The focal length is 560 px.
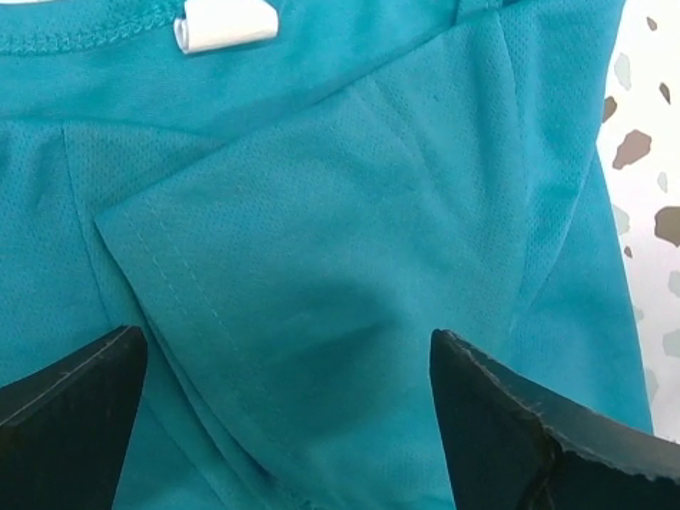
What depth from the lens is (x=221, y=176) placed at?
0.151 m

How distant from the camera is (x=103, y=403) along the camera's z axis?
0.377 feet

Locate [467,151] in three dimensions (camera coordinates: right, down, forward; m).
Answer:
(0.040, -0.033, 0.178)

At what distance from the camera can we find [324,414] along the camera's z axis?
0.162 m

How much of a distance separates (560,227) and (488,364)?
91 millimetres

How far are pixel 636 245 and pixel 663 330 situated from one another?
39 mm

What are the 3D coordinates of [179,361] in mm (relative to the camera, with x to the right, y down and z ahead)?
(-44, 29, 151)

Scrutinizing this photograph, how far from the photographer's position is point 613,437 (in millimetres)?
80

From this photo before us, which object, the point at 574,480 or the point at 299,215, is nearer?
the point at 574,480

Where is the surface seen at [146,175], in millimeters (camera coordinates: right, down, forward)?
(-53, -22, 150)

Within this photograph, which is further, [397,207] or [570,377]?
[570,377]

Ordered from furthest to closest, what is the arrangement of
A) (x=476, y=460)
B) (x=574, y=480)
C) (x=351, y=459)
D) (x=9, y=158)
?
(x=351, y=459)
(x=9, y=158)
(x=476, y=460)
(x=574, y=480)

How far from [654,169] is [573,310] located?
0.068 meters

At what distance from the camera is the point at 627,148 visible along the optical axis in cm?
21.6

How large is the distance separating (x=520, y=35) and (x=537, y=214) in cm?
5.7

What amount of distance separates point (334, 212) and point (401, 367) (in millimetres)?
52

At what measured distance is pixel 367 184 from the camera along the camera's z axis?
6.49 inches

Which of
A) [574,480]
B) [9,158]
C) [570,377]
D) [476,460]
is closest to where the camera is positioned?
[574,480]

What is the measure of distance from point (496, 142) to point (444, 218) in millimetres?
30

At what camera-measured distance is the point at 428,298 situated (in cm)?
17.5

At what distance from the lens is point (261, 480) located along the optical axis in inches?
6.21

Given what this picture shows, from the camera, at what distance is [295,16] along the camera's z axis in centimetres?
16.4
